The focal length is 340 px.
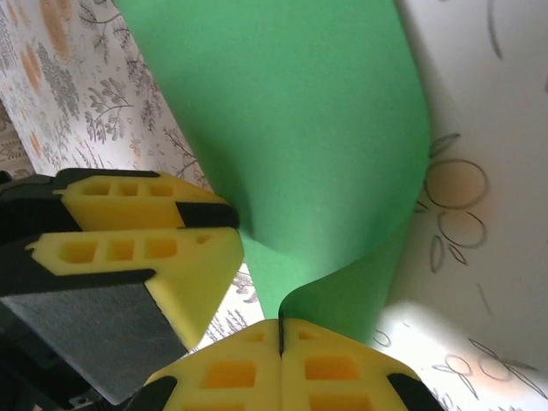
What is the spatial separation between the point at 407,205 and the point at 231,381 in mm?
56

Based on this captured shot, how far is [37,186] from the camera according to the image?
12.6cm

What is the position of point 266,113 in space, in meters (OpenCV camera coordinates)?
(-0.002, -0.027, 0.101)

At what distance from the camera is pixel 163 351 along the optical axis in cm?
10.8

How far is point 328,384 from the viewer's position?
0.06m

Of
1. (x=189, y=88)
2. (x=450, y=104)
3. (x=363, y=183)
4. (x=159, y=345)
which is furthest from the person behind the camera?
(x=189, y=88)

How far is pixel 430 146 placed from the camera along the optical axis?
71 mm

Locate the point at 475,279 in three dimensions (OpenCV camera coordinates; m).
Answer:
(0.045, 0.016, 0.075)

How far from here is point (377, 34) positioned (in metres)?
0.07

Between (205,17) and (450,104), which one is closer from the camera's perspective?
(450,104)

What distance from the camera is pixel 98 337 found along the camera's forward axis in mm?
96

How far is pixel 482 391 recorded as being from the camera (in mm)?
85

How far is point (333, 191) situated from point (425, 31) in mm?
43

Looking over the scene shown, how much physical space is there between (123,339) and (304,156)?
0.246 ft

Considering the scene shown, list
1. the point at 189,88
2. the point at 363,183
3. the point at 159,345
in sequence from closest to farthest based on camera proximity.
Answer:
the point at 363,183
the point at 159,345
the point at 189,88

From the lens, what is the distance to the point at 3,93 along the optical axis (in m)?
0.54

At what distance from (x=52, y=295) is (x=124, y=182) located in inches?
2.37

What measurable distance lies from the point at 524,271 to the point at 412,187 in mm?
27

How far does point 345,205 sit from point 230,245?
46 mm

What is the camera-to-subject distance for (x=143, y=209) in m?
0.13

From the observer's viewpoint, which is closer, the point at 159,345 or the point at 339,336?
the point at 339,336

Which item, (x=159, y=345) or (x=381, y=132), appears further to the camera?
(x=159, y=345)

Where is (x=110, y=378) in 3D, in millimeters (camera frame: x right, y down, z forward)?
(-52, 55, 107)
